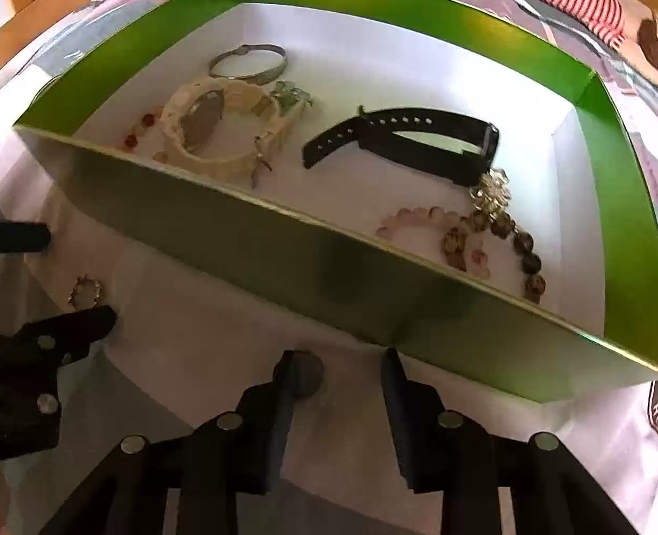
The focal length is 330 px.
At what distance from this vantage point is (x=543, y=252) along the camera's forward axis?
14.9 centimetres

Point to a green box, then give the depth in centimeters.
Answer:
(323, 269), 8.3 centimeters

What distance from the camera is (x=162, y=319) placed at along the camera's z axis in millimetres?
126

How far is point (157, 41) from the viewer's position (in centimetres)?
14.7

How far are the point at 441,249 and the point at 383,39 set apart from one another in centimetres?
16.3

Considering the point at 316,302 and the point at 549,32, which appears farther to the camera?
the point at 549,32

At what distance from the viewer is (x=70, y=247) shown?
138 millimetres

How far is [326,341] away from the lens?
0.126 metres

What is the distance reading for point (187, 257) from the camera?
12.7 centimetres

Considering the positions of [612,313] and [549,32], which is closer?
[612,313]

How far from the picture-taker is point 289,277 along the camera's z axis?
0.098m

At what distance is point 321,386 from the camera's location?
4.68 inches

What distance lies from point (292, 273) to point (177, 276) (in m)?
0.070

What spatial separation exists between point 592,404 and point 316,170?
0.615 ft

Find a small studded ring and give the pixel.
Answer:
[86, 290]

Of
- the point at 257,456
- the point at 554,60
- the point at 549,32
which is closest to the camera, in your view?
the point at 257,456

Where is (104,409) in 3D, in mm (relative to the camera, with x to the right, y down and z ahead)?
(-98, 60, 107)

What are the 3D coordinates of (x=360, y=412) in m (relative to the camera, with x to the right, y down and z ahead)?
(0.012, 0.055, 0.115)

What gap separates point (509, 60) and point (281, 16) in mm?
171
